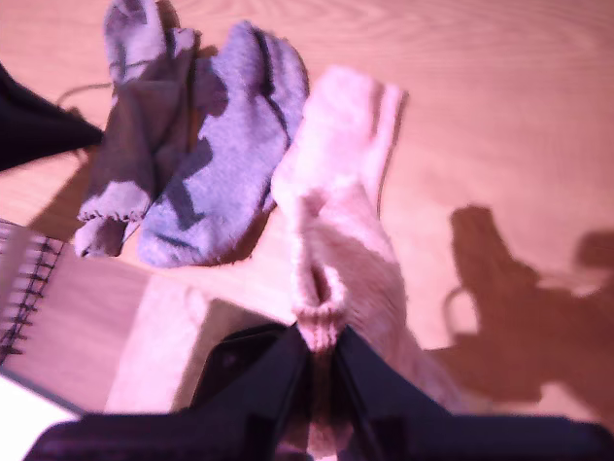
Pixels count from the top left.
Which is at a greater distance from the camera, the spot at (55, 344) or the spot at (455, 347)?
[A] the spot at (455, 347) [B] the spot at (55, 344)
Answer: B
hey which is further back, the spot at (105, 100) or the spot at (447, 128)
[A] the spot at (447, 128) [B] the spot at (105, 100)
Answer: B
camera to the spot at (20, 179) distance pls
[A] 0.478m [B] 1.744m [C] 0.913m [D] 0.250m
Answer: A
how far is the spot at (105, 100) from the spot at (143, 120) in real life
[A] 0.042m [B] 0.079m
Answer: B
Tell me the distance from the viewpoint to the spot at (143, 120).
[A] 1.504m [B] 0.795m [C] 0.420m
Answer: C
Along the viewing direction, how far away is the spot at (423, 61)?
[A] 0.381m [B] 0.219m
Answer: A
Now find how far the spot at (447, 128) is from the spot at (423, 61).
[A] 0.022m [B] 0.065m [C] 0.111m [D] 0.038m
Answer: B
